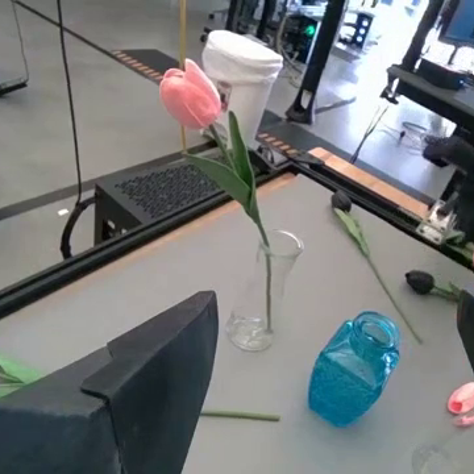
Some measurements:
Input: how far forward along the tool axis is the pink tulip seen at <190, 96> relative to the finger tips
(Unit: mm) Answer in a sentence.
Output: The pink tulip seen at <190, 96> lies ahead of the gripper tips, along the gripper axis, by 200 millimeters.
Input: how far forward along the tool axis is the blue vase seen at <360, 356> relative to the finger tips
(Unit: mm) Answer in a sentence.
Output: The blue vase seen at <360, 356> lies ahead of the gripper tips, along the gripper axis, by 236 millimeters.
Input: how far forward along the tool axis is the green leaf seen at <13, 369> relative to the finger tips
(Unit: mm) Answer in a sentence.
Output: The green leaf seen at <13, 369> lies ahead of the gripper tips, along the gripper axis, by 222 millimeters.
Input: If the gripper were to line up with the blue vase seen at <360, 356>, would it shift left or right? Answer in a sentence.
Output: Aligning the TCP with the blue vase seen at <360, 356> requires a shift to the right.
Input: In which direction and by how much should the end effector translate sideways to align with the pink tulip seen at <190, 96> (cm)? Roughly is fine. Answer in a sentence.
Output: I need to move sideways to line up with the pink tulip seen at <190, 96>, and the move is 8 centimeters left.
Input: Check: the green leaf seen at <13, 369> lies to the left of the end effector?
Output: Yes
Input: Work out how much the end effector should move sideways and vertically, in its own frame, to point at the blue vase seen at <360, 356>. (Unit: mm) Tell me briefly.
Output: Shift 47 millimeters right and 177 millimeters down.
